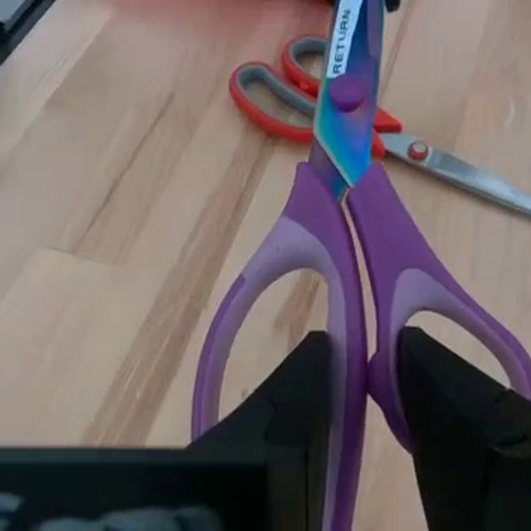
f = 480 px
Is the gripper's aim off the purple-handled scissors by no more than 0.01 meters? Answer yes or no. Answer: no
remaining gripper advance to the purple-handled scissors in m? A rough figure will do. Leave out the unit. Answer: 0.01
